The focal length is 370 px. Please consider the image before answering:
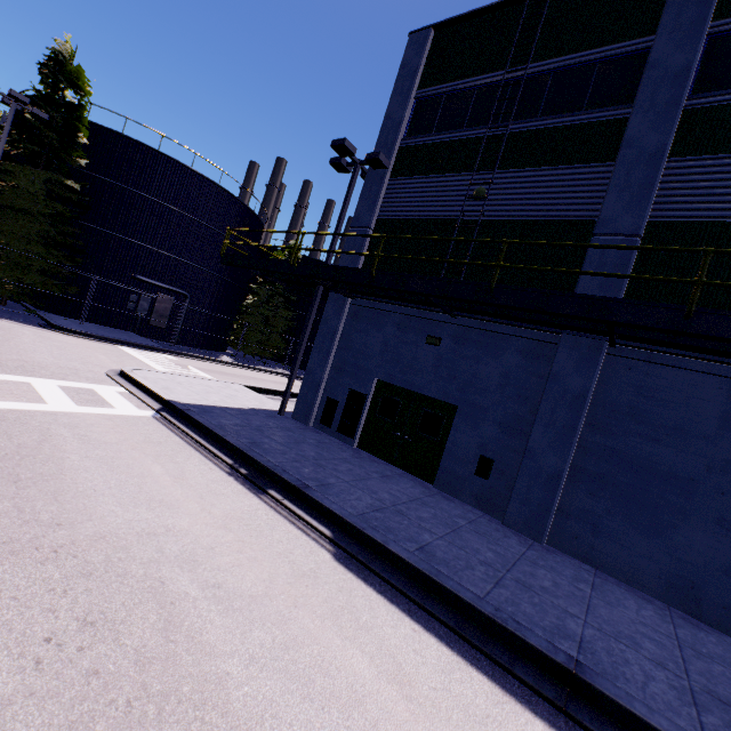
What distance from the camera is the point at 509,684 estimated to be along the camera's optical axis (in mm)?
4254

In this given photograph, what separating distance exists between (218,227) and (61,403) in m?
22.7

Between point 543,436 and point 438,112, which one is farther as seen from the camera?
point 438,112

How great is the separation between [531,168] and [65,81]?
24627 mm

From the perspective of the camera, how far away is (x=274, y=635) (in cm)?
391

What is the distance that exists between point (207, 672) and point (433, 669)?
243 centimetres

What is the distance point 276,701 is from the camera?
3.21 m

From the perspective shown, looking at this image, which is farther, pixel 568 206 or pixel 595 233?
pixel 568 206

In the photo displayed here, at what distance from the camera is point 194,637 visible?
3590 mm

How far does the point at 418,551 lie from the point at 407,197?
11028 millimetres

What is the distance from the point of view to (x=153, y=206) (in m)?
24.5

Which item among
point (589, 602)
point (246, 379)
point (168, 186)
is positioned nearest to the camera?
point (589, 602)

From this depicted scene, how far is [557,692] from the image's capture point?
426 centimetres

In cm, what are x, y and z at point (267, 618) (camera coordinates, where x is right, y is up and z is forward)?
(-110, -285, 412)

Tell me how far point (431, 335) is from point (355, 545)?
22.1ft

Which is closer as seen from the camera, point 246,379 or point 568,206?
point 568,206

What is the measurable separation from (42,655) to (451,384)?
367 inches

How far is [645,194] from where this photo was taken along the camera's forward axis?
8.44 m

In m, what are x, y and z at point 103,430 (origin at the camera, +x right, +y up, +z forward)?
(-5.66, -1.39, 7.90)

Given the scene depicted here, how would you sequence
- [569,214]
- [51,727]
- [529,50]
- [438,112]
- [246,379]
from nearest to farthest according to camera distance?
1. [51,727]
2. [569,214]
3. [529,50]
4. [438,112]
5. [246,379]

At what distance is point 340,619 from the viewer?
4453 mm

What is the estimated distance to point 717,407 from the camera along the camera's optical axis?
288 inches

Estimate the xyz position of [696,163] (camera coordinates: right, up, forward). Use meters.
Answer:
(7.39, 4.51, 8.17)
